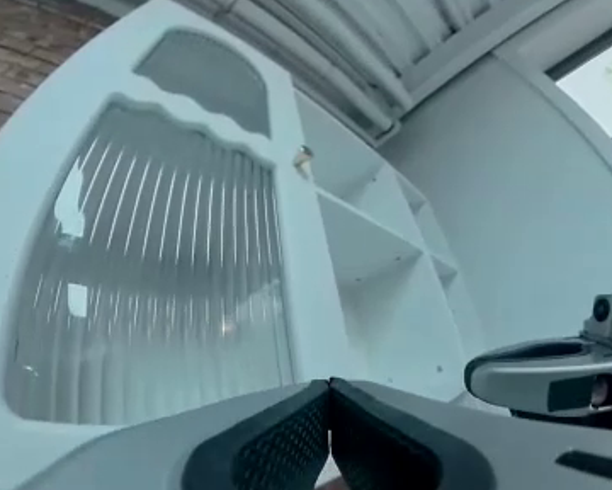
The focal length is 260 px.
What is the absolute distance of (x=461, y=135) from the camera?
1177 mm

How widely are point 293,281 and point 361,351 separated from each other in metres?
0.48

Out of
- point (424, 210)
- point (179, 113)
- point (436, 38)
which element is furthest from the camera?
point (436, 38)

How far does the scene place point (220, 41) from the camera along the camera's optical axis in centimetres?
37.2

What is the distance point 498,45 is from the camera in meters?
1.05

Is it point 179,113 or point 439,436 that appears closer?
point 439,436

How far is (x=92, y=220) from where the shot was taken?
142 mm

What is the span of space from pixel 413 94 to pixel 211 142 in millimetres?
1549

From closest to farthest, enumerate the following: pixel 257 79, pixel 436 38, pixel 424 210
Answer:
pixel 257 79 → pixel 424 210 → pixel 436 38

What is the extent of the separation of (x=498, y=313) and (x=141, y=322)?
1160 millimetres

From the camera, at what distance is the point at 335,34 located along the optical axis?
897 mm

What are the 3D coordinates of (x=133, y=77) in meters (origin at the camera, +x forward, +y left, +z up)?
(0.201, 0.169, 0.163)

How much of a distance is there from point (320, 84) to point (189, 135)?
1123mm

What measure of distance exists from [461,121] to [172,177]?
4.958ft

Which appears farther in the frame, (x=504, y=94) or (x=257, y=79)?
(x=504, y=94)

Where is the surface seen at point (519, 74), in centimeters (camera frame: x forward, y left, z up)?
(96.8, -112.0, 92.9)

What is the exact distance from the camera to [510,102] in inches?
39.20

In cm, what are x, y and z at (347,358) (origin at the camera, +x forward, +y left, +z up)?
(21.5, -3.7, -10.1)

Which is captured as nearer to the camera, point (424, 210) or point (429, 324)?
point (429, 324)

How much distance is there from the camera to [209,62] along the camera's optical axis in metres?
0.33

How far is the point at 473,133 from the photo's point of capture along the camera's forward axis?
1.13m

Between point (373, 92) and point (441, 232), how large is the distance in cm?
96.4

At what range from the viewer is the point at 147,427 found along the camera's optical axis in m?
0.06
